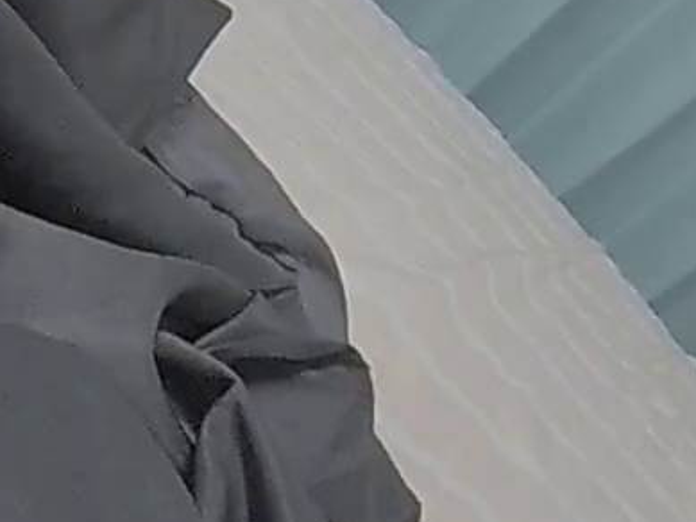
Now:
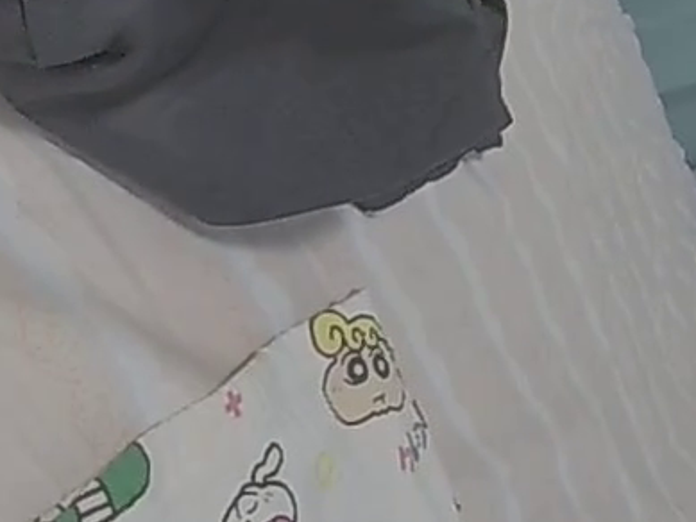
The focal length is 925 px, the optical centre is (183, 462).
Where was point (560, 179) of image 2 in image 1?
[530, 498]
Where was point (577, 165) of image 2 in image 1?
[552, 463]
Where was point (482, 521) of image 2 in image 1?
out of view
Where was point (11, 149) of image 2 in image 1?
out of view
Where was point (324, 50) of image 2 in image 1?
out of view
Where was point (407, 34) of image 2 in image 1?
out of view
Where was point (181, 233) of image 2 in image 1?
out of view
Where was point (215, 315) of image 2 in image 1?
out of view
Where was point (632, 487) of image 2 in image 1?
out of view
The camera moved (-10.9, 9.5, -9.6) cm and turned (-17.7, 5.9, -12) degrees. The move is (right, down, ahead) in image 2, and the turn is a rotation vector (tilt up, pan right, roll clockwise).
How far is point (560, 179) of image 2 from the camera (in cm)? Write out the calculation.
Match in image 1: (530, 498)
Lens distortion: too large to triangulate
Depth ≈ 59.0 cm
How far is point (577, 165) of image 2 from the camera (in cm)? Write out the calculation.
Match in image 1: (552, 463)
Lens distortion: too large to triangulate
Depth ≈ 63.2 cm
